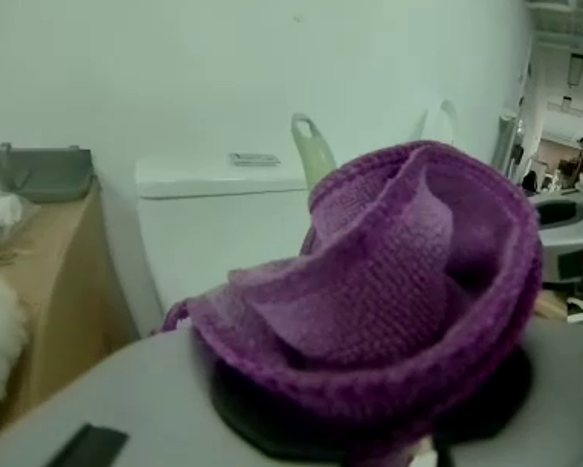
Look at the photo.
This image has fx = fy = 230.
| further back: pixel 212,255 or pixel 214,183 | pixel 212,255 |
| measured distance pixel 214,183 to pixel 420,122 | 92.9 cm |
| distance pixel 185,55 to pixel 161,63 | 5.3 cm |
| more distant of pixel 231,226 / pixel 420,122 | pixel 420,122 |
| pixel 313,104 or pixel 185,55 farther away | pixel 313,104 |
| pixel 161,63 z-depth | 38.4 cm |
